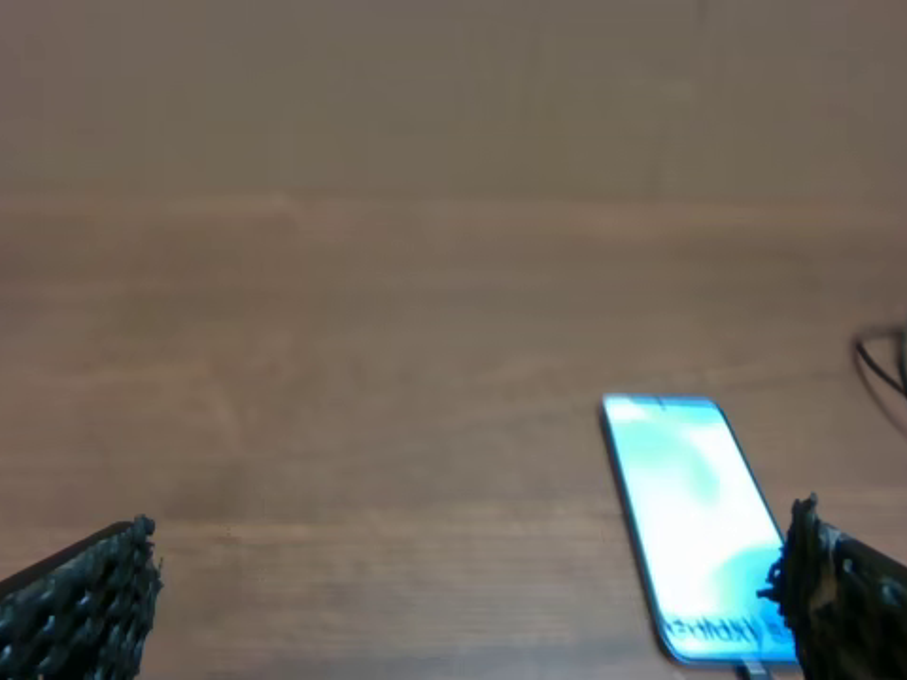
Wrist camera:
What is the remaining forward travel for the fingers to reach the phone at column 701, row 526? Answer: 16.8 cm.
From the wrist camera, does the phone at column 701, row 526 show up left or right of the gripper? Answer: Right.
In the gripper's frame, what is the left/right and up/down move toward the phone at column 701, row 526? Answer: 12.9 cm right; 14.9 cm down.
